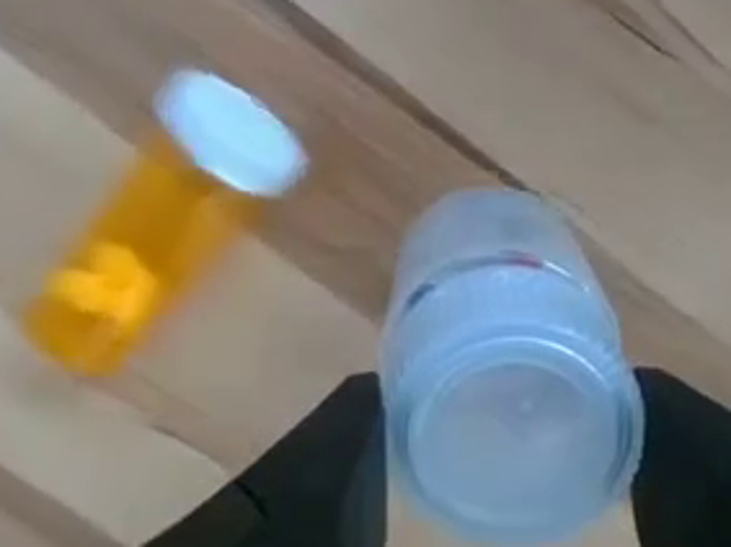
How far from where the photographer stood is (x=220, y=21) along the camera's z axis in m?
0.168

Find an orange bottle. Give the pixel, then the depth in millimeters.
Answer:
[164, 220], 178 millimeters

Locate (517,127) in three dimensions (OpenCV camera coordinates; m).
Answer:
(0.031, -0.030, 0.167)

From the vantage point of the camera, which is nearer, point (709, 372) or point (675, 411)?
point (675, 411)

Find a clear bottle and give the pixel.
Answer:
(510,367)

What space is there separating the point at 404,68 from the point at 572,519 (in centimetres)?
10.0

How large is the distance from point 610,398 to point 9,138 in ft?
0.470

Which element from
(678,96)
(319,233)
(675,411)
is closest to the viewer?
(675,411)

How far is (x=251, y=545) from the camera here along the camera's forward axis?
6.4cm

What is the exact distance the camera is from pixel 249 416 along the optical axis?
200 mm

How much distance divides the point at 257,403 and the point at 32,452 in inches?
2.34

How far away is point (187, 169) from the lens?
0.174 meters

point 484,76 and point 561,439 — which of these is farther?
point 484,76

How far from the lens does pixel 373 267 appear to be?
0.182 metres

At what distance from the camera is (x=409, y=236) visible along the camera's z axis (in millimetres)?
170

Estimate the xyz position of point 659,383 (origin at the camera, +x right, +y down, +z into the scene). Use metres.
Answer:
(0.036, 0.014, 0.100)

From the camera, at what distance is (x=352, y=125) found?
17.1 centimetres

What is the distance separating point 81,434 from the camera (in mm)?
208

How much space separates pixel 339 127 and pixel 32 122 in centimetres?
6.5
